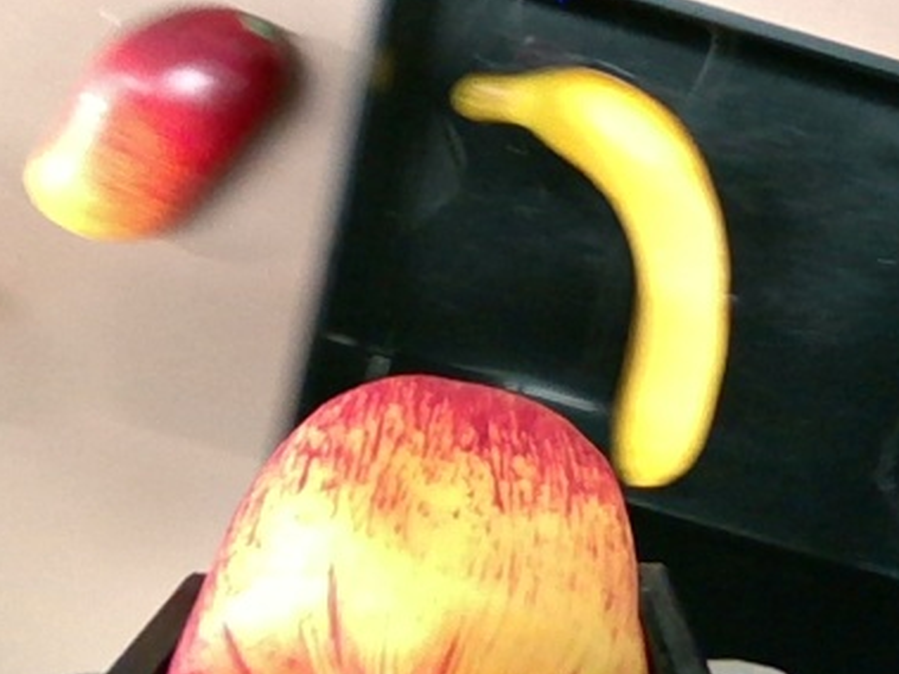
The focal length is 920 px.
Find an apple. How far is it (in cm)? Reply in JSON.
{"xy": [413, 641], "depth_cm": 10.5}
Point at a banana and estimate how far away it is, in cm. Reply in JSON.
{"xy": [625, 141], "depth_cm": 34.3}
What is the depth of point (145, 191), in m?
0.352
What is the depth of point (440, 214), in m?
0.398
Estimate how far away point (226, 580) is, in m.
0.115
